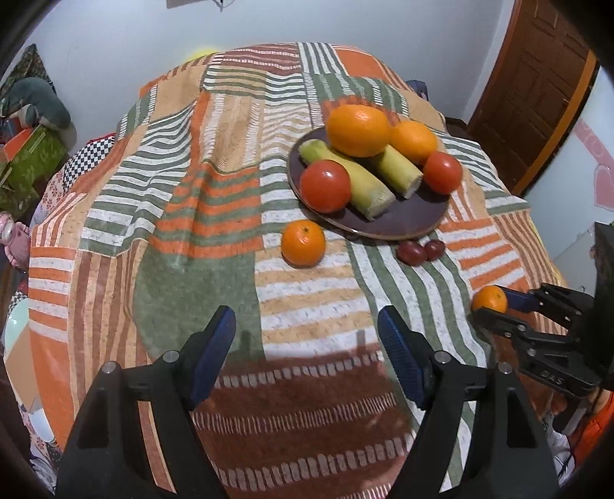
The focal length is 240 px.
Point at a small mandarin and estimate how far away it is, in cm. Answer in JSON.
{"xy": [302, 243], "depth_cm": 18.1}
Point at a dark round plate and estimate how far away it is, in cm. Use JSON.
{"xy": [407, 222], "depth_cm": 22.2}
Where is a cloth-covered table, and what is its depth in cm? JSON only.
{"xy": [215, 215], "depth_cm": 22.7}
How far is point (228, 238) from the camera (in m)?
0.213
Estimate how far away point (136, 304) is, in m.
0.138
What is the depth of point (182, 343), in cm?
14.1
